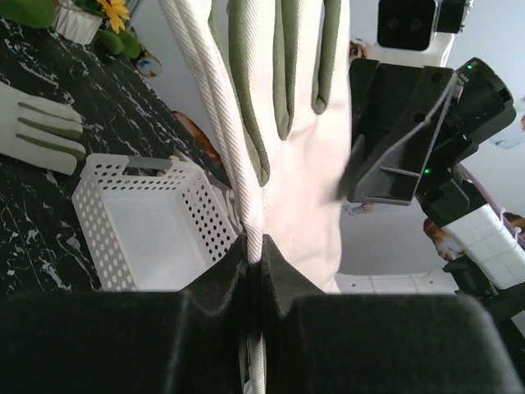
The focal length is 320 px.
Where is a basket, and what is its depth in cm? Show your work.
Pixel: (157, 229)
Endpoints: (79, 222), (229, 222)
Apparent size = 229 - 79 = 150 px
True size ≈ 23.3 cm
Distance = focal length * true size / apparent size = 320 * 23.3 / 150 = 49.7 cm
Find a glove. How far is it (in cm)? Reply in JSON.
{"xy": [38, 126], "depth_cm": 47.7}
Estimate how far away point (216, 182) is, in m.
0.737
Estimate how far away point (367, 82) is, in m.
0.237
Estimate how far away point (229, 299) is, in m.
0.072
